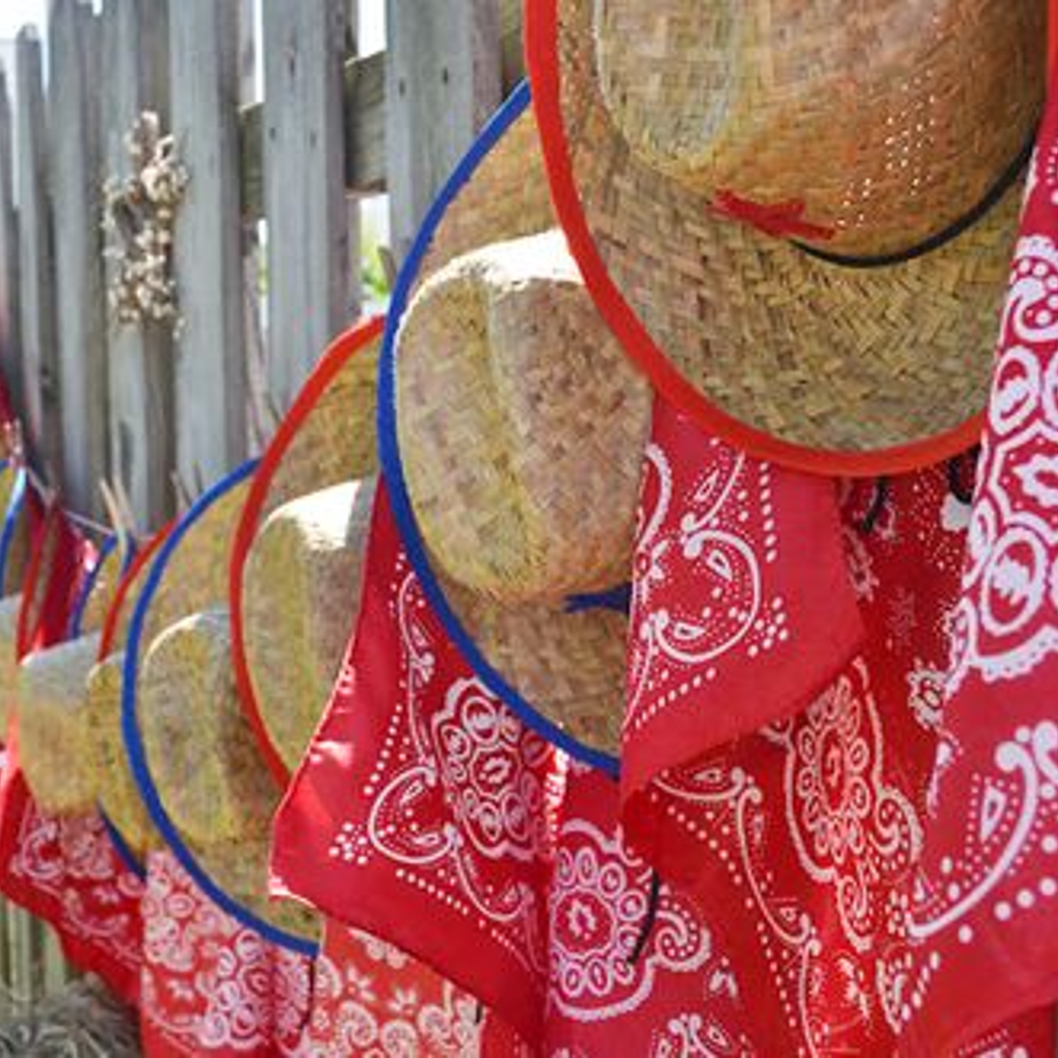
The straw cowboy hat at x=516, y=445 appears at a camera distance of 1.7 m.
